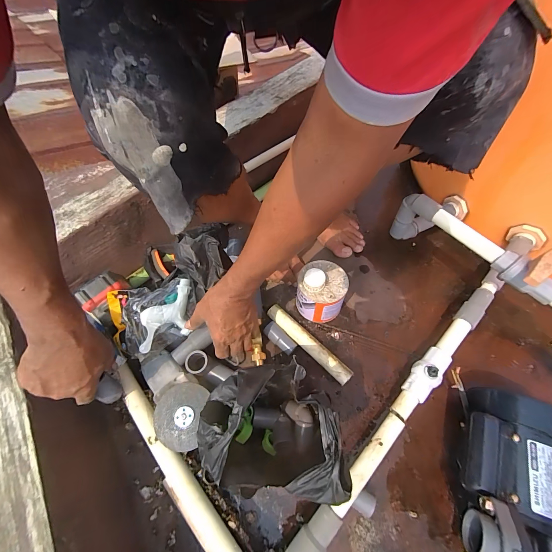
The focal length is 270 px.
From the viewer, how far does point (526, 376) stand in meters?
0.52

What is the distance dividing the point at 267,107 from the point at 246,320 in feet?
1.71

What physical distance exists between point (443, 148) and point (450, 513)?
57.9 centimetres

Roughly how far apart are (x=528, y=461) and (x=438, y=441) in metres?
0.14

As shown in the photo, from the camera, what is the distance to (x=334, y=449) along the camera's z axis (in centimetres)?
26.9

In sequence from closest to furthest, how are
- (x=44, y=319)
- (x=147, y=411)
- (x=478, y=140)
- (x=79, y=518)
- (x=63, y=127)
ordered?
(x=44, y=319) → (x=79, y=518) → (x=478, y=140) → (x=147, y=411) → (x=63, y=127)

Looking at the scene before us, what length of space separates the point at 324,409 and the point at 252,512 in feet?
0.97

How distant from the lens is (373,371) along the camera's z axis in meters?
0.54

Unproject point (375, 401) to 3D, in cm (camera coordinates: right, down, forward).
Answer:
(18.7, 23.5, 50.8)

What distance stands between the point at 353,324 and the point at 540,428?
30.7cm

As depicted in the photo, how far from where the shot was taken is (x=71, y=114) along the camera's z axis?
89.0 centimetres

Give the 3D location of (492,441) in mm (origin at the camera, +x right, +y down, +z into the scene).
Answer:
(294, 224, 367)

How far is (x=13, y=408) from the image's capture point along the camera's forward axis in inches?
14.94

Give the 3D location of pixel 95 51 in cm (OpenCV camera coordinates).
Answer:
(-14.4, -17.9, 21.7)

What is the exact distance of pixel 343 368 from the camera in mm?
514

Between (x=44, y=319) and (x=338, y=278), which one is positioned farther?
(x=338, y=278)

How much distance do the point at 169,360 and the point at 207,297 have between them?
161 millimetres

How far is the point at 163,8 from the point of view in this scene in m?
0.23

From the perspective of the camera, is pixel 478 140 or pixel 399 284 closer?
pixel 478 140

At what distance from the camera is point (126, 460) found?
1.606 feet

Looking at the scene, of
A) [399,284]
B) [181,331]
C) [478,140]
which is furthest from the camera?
[399,284]

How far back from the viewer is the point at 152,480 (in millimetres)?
470

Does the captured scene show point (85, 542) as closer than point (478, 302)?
Yes
